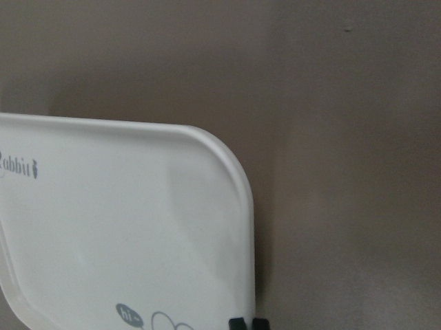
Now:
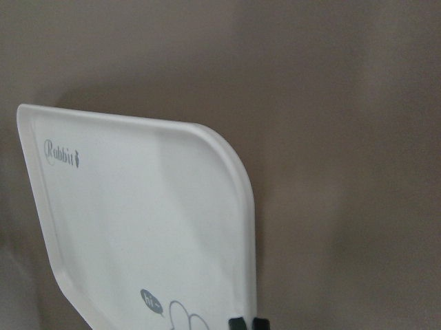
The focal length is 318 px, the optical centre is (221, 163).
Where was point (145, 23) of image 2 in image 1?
out of view
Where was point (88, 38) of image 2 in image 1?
out of view
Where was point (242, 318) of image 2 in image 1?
moved
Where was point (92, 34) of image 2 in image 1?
out of view
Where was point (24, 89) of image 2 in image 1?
out of view
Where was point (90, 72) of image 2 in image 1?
out of view
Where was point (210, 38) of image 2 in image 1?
out of view
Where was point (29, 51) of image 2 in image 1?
out of view
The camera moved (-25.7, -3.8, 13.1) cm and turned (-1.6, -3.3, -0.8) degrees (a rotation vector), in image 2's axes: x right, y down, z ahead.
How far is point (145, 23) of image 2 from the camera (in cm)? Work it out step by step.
Same point in image 1: out of view, so can't triangulate
Depth ≈ 25.9 cm
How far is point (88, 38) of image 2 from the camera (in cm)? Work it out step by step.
Same point in image 1: out of view, so can't triangulate
Depth ≈ 29.1 cm
